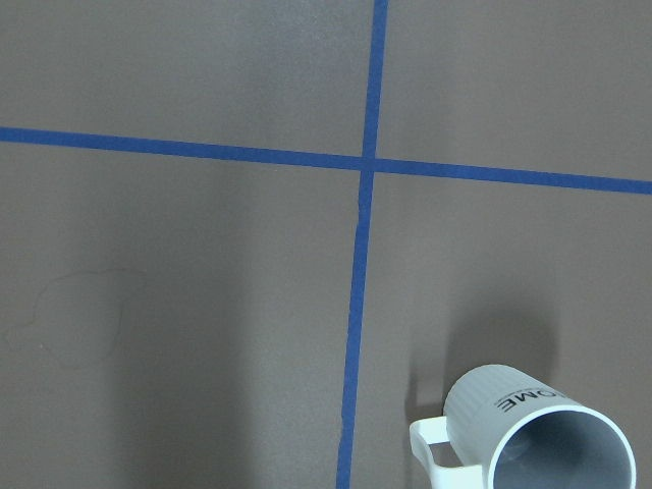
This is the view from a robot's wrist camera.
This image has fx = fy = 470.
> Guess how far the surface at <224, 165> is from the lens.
Roughly 13.2 inches.
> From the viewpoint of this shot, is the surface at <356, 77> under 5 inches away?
No.
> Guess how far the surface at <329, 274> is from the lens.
Roughly 13.4 inches.
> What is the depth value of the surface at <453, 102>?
Roughly 13.5 inches.
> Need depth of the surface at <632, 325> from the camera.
Roughly 13.9 inches.
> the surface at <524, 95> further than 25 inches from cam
No.
